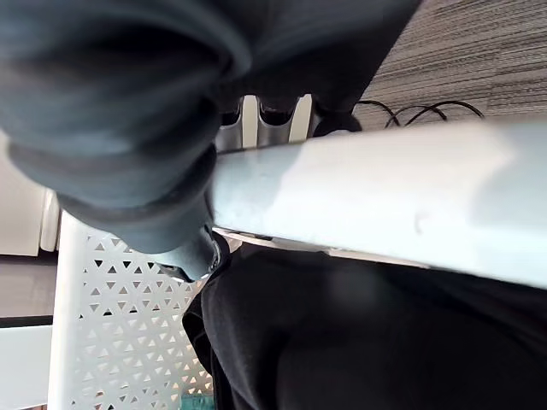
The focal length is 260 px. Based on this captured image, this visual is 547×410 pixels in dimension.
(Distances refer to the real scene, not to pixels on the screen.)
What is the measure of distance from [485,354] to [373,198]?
7.4cm

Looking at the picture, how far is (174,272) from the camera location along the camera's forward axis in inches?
3.58

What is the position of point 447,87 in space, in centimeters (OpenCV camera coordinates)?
(36.0, -25.3, 51.1)

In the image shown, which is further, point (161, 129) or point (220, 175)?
point (220, 175)

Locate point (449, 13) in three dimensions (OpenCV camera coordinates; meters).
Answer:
(0.377, -0.417, 0.525)

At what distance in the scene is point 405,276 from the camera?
4.08 inches

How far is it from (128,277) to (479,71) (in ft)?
2.136

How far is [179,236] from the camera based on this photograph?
7.1 centimetres

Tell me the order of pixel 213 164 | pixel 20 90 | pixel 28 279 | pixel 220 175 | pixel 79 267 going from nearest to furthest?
pixel 20 90 < pixel 213 164 < pixel 220 175 < pixel 79 267 < pixel 28 279

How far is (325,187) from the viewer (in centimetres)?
6.7

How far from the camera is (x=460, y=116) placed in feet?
1.604

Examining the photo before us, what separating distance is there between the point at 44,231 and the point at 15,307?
4.06 inches

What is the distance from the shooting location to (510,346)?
3.20 inches

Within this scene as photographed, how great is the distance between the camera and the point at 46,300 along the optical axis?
0.357m

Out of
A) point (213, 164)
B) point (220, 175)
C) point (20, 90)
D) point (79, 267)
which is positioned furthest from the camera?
point (79, 267)

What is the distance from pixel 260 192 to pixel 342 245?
0.095 feet

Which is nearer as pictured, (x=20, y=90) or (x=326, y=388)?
(x=20, y=90)

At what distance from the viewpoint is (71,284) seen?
0.178m

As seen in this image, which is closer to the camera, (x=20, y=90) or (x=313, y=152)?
(x=20, y=90)

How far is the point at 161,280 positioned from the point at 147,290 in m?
0.012

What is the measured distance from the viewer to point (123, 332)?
18.6 centimetres

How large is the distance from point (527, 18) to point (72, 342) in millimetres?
760

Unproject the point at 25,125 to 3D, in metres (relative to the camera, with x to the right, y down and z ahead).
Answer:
(-0.034, -0.012, 0.036)
